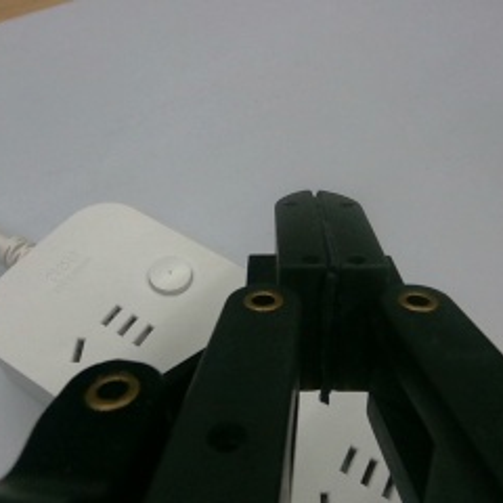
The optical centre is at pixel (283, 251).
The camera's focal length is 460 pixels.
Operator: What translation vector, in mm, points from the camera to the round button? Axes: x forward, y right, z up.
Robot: (154, -38, -8)
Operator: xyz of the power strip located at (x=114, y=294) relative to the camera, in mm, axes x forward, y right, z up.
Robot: (149, -55, -14)
